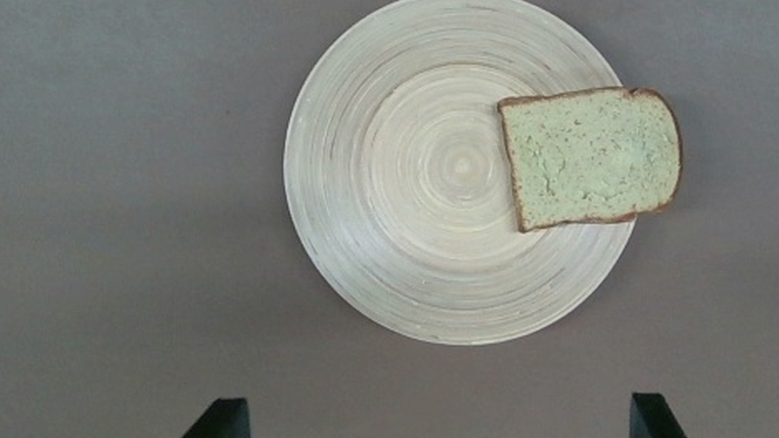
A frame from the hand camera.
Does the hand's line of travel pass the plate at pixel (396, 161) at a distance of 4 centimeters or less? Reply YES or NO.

NO.

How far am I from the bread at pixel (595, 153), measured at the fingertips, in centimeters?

I'd put it at 38.1 centimeters.

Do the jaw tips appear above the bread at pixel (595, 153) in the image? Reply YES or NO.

NO.

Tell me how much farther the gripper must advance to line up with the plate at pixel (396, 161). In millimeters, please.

Something like 410 millimeters.

